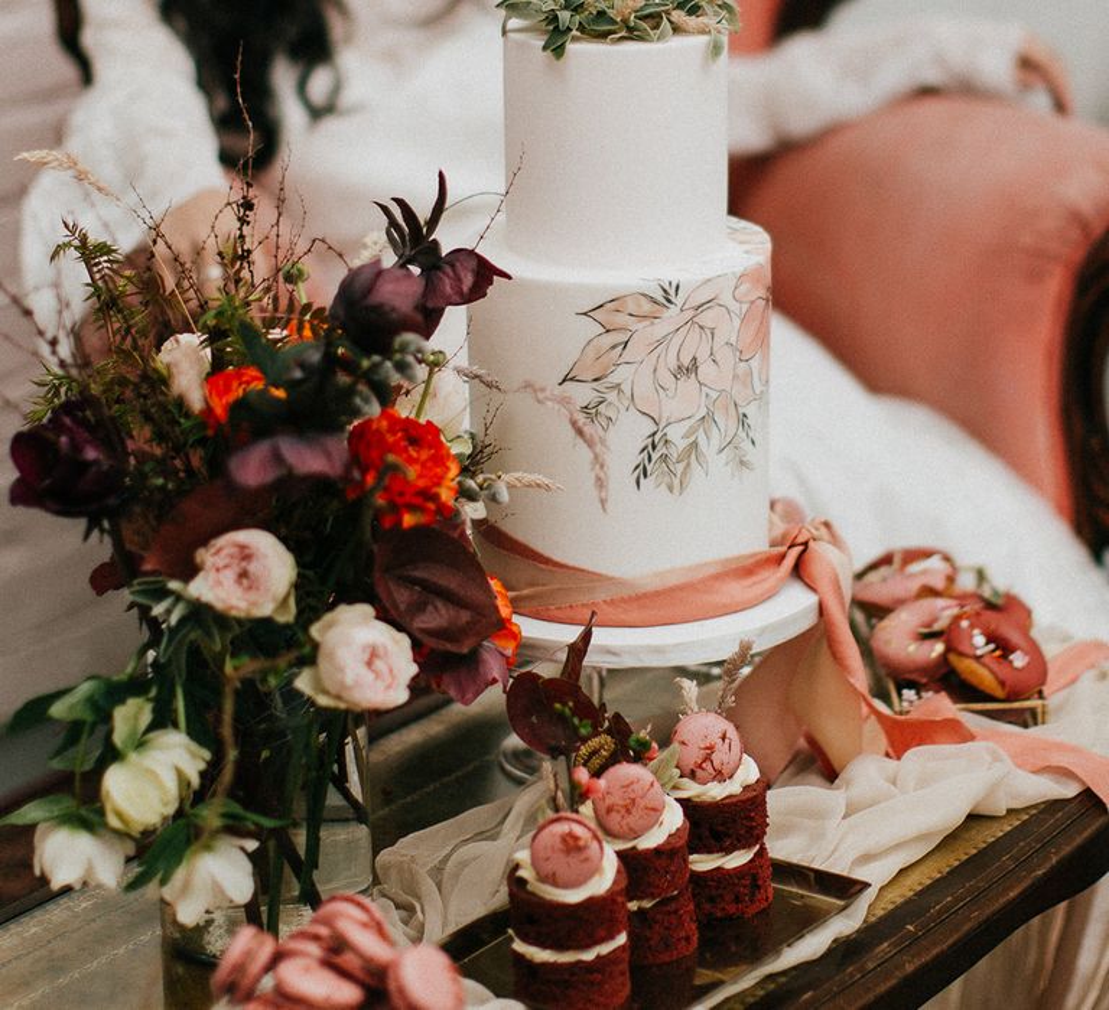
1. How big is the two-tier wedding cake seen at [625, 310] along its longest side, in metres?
My estimate is 0.279 m.
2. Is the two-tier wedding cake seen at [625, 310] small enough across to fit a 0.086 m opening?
no
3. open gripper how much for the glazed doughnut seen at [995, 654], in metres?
About 0.064 m across.
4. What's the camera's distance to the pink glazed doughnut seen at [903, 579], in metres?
Close to 1.409 m.
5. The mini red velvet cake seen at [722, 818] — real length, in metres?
Somewhere around 0.102 m.
